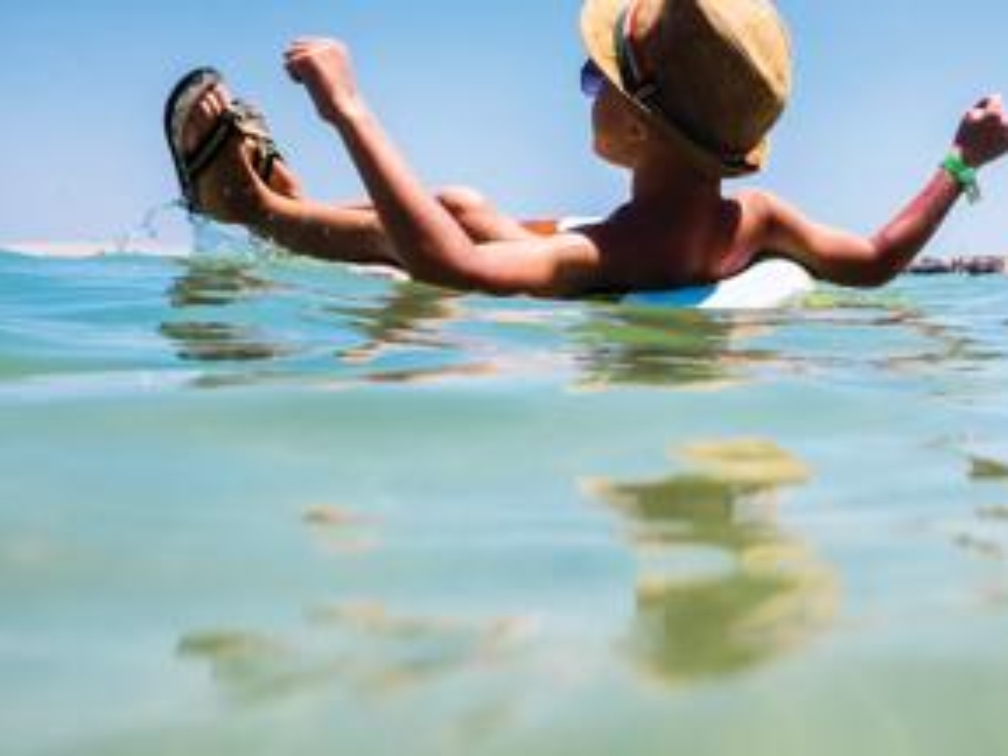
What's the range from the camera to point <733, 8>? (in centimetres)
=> 188.0 cm, roughly.
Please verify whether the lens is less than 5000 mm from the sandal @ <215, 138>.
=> Yes.
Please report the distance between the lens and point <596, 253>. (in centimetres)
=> Depth: 196.3 cm.
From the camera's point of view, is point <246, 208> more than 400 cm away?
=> No.
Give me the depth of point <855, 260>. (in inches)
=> It's about 87.1 in away.
